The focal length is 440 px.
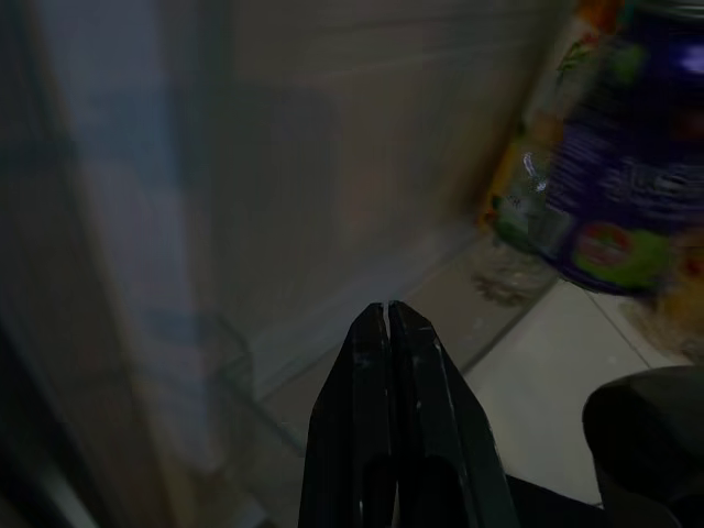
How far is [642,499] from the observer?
34.0 cm

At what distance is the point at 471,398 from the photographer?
0.076 metres

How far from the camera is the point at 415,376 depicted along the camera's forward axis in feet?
0.250

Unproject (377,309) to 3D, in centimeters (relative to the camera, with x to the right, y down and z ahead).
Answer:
(0.6, 1.0, 9.7)

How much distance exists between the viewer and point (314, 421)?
0.075m

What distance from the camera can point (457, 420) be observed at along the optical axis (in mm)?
70

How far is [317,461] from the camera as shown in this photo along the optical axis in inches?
2.68

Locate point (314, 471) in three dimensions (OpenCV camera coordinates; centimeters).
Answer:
(-0.6, 3.2, 6.7)

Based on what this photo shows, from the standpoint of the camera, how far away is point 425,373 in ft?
0.254

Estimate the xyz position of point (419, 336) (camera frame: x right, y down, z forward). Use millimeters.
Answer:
(13, 14, 87)

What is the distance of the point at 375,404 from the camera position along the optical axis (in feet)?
0.239

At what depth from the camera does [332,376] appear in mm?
82
